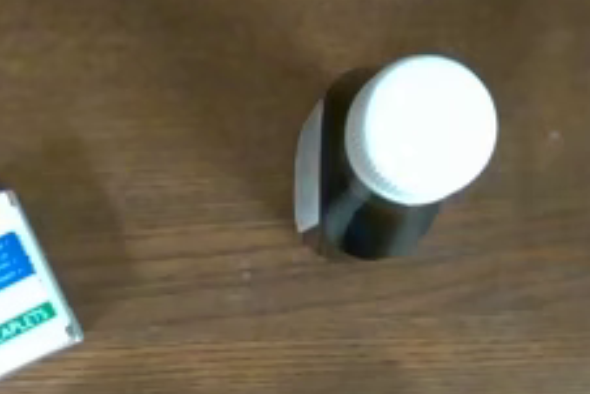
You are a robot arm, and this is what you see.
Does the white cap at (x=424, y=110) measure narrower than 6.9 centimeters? yes
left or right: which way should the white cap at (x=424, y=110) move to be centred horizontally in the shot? left
